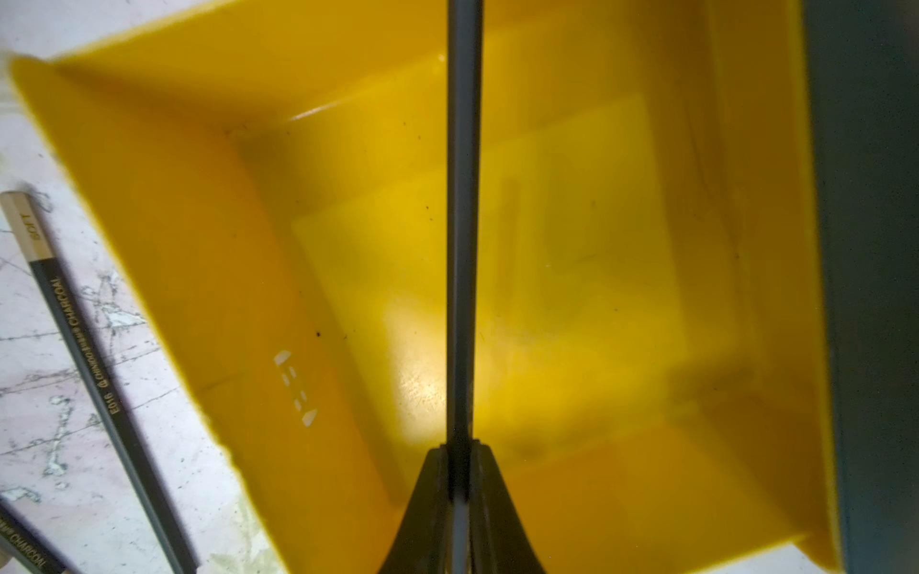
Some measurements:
Relative to my gripper, is the dark pencil at pixel (180,555) on the left or the right? Answer in a sentence.
=> The dark pencil at pixel (180,555) lies to the gripper's left.
Along the approach direction, how far must the gripper still advance to reach the dark pencil at pixel (180,555)? Roughly is fine. Answer in a sentence.
=> The approach depth from the fingertips to the dark pencil at pixel (180,555) is about 21 mm.
